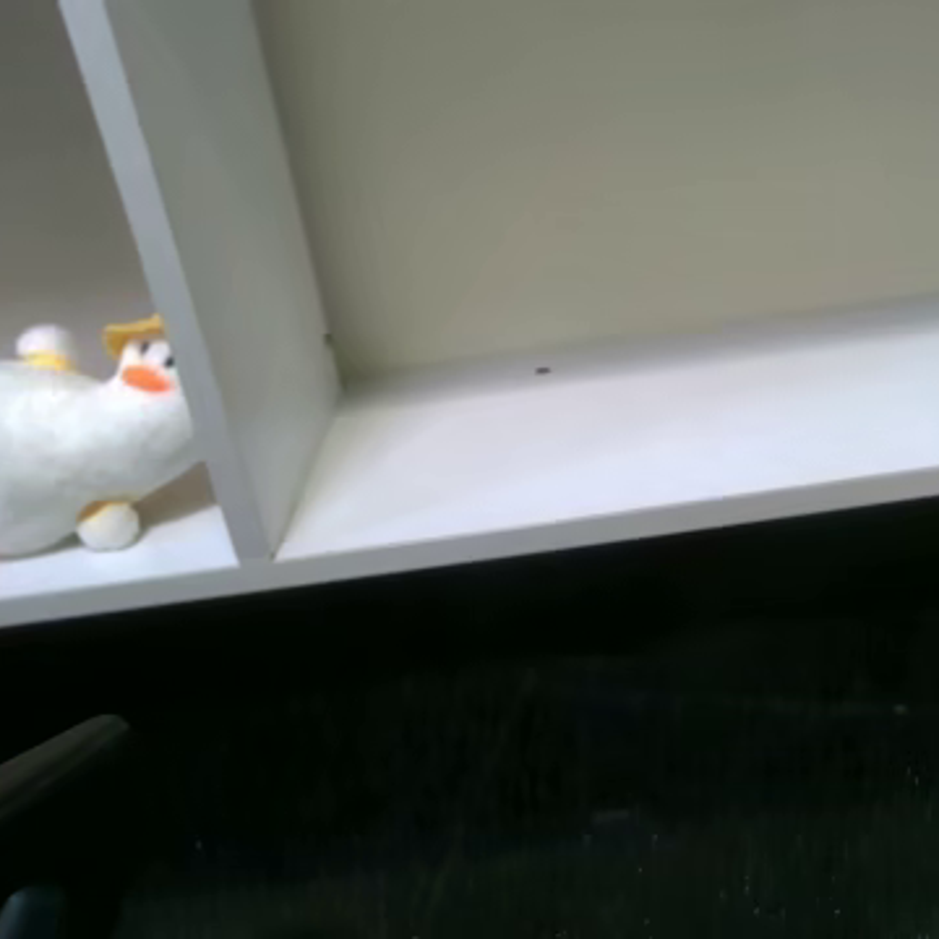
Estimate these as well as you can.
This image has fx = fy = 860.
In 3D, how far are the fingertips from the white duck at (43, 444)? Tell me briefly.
0.288 metres in a straight line.
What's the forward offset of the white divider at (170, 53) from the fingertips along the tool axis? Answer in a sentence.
I'd say 0.243 metres.
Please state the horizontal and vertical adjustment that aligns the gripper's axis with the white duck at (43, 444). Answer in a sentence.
Move 0.192 metres left and 0.064 metres down.
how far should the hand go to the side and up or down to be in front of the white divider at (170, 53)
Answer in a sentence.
Shift it 0.133 metres left and 0.064 metres up.
